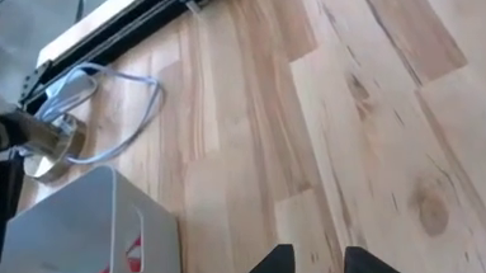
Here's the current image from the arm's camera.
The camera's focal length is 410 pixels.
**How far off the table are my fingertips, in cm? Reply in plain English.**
The tips are 15.8 centimeters up.

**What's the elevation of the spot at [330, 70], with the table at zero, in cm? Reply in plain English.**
It's 0.0 centimeters up.

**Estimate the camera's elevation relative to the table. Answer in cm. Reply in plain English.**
The camera is at 25.6 centimeters.

